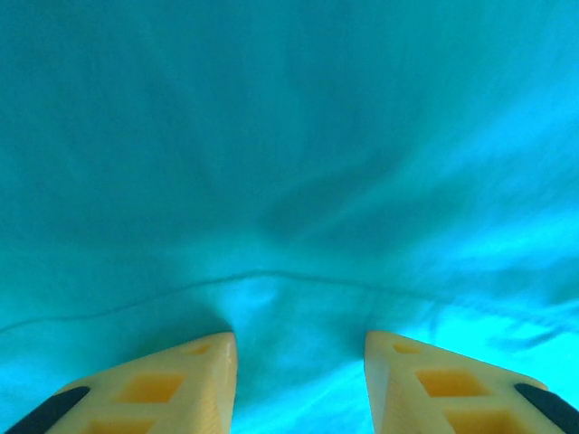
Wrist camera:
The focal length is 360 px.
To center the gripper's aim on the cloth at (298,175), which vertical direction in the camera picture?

up

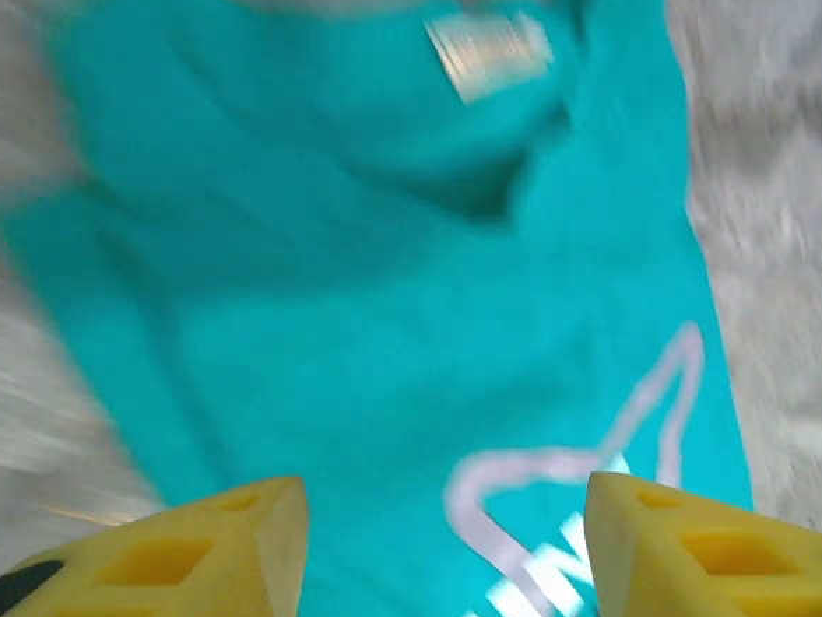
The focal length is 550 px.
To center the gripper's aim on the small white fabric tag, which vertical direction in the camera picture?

up

